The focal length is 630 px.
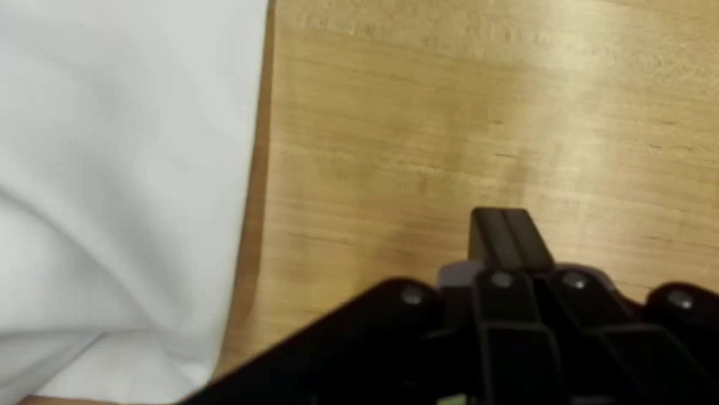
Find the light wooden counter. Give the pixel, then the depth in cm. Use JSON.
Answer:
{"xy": [632, 101], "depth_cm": 22.3}

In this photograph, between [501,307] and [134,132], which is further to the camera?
[134,132]

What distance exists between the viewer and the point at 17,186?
0.19 m

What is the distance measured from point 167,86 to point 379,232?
0.09 m

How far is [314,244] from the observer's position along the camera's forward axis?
0.23 metres

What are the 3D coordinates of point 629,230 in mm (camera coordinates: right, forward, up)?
(101, 229, -11)

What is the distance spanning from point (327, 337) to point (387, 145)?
0.13m

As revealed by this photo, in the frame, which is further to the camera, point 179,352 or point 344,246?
point 344,246

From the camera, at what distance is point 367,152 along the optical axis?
22.5 centimetres

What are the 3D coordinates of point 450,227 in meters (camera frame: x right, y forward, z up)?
(0.034, 0.229, -0.009)

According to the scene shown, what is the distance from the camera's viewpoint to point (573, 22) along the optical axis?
0.22m

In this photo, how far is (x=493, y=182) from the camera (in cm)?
22.7

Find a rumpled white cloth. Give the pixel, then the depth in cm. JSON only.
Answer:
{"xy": [51, 151], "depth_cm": 19.7}

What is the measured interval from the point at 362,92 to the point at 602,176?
93mm

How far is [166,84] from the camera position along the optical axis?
20.9 centimetres

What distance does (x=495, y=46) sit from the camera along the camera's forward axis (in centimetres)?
22.1

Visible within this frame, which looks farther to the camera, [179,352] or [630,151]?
[630,151]

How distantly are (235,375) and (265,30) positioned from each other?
146 millimetres

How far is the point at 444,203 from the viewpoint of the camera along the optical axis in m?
0.23
